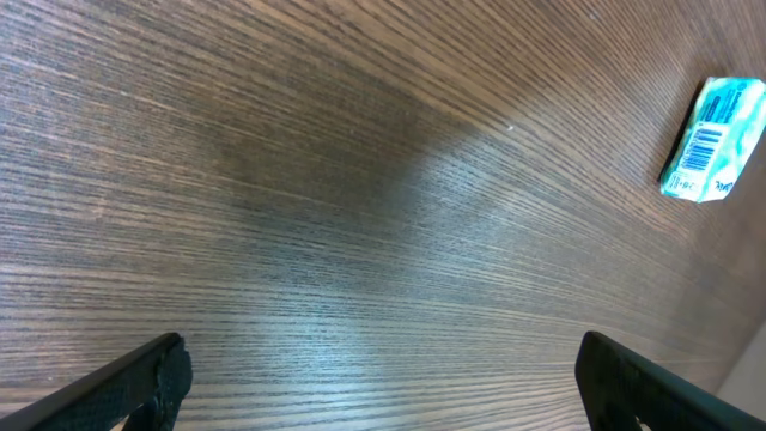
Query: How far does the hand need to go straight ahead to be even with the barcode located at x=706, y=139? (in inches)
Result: Along where the gripper points, the separation between its tips and the barcode located at x=706, y=139 is 6.4 inches.
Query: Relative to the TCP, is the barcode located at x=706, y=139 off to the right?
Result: yes
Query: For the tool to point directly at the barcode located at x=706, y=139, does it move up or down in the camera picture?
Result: In the gripper's camera frame, the direction toward the barcode located at x=706, y=139 is up.
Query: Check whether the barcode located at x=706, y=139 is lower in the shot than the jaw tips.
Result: No.
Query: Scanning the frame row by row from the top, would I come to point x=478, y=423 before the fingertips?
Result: No.
